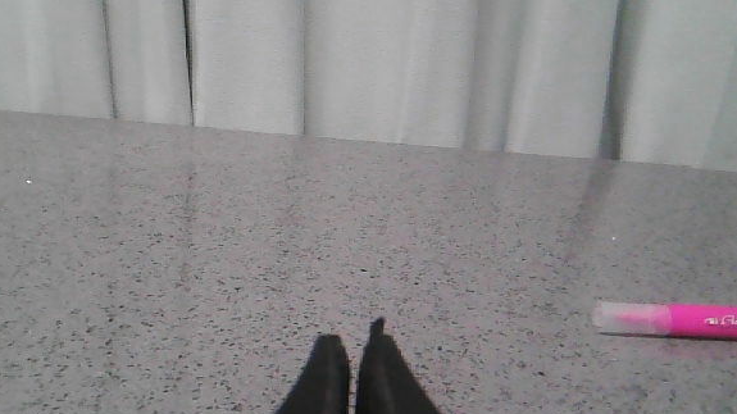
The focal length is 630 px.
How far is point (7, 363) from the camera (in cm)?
26.1
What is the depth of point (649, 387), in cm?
28.0
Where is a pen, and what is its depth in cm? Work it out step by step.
Pixel: (617, 318)
Edges: (678, 336), (680, 304)
Size in pixels = √((680 − 678)² + (336 − 304)²) = 32 px
True size ≈ 1.6 cm
Distance from the camera = focal length × true size ÷ size in pixels = 630 × 1.6 ÷ 32 = 31.5 cm
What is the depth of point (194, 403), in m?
0.246
